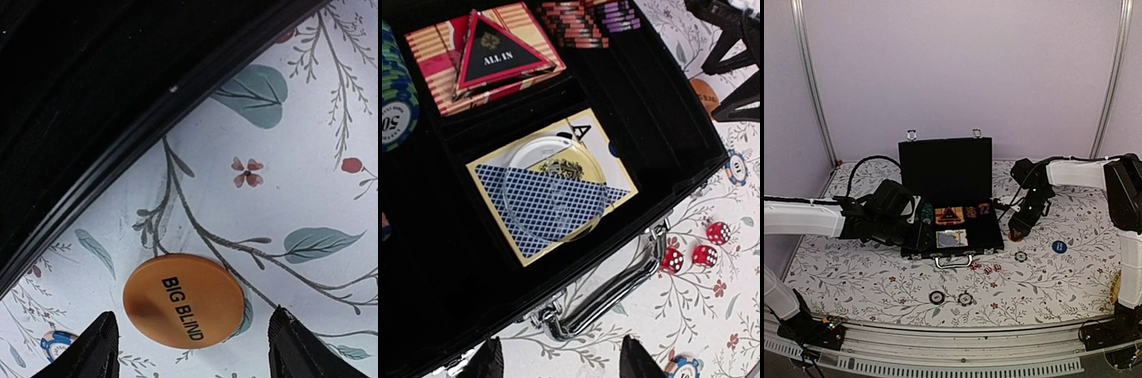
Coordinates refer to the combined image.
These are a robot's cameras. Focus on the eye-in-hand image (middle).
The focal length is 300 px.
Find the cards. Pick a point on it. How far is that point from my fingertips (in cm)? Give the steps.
Where the fingertips would meet: pixel (562, 352), depth ≈ 9.4 cm
Cards: pixel (621, 185), depth ≈ 18.9 cm
Forward = object depth - fingertip depth = 18.9 - 9.4 = 9.5 cm
Right of the fingertips ≈ 3.8 cm
Down from the fingertips ≈ -6.2 cm
Total distance = √(forward² + right² + down²) = √(9.5² + 3.8² + (-6.2)²) = 12.0 cm
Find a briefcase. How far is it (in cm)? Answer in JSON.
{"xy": [459, 259], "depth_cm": 15.5}
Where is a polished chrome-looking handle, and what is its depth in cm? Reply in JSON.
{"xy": [602, 299], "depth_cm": 19.1}
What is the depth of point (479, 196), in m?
0.158
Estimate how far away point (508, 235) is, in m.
0.158
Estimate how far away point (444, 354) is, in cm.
12.5
